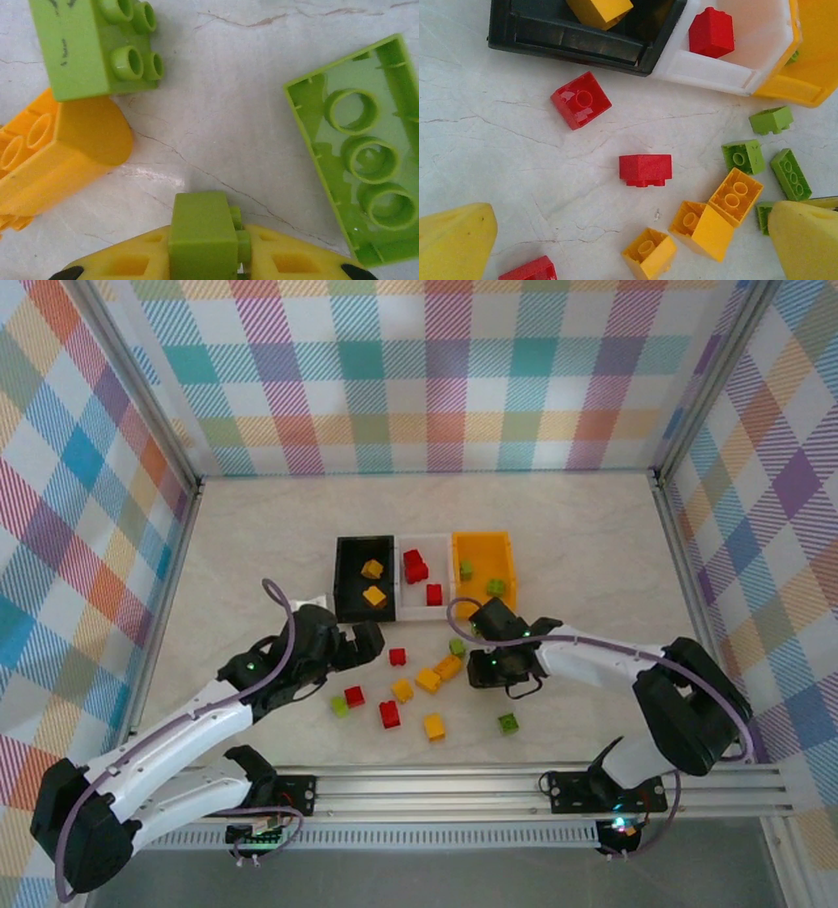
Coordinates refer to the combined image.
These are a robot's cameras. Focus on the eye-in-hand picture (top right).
The left/right gap between the gripper fingers and the red brick at <646, 170> measures one centimetre to the right.
Depth-wise, along the approach, the red brick at <646, 170> lies in front of the fingers by ten centimetres.
